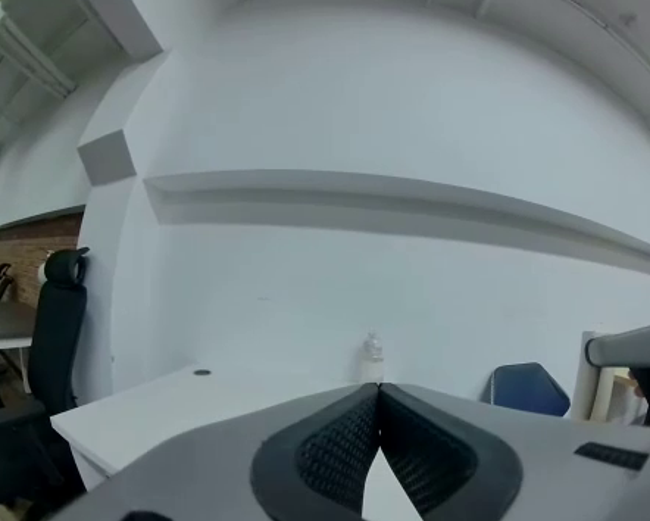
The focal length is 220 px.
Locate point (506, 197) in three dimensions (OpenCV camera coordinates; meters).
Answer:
(0.636, -0.242, 0.615)

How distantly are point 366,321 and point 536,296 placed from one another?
2.435 ft

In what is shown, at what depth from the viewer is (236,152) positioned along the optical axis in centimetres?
75.5

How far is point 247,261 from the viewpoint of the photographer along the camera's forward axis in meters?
0.837

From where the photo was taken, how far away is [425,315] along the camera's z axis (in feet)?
2.355

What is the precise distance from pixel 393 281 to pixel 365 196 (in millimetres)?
339

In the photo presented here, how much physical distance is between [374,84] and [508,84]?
0.675 meters

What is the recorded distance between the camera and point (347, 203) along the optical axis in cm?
82.2

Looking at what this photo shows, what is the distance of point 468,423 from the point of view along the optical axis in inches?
2.11

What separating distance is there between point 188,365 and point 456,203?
48.10 inches

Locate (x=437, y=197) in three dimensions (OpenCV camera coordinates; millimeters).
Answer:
(409, -242, 741)

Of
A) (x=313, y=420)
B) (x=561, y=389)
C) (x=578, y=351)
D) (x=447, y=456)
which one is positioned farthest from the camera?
(x=578, y=351)

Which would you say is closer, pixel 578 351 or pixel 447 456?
pixel 447 456

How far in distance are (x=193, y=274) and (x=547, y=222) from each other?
1539mm

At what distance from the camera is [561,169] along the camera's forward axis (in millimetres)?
579

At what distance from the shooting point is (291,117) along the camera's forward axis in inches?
29.62

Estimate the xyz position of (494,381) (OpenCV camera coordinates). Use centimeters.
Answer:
(62.1, 46.5, 60.5)

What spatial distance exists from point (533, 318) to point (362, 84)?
1195mm

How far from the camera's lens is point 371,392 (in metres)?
0.092

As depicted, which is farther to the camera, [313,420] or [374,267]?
[374,267]

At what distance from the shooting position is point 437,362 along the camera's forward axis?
26.92 inches

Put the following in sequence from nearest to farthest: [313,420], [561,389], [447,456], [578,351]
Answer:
1. [447,456]
2. [313,420]
3. [561,389]
4. [578,351]

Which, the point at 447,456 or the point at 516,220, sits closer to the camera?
the point at 447,456
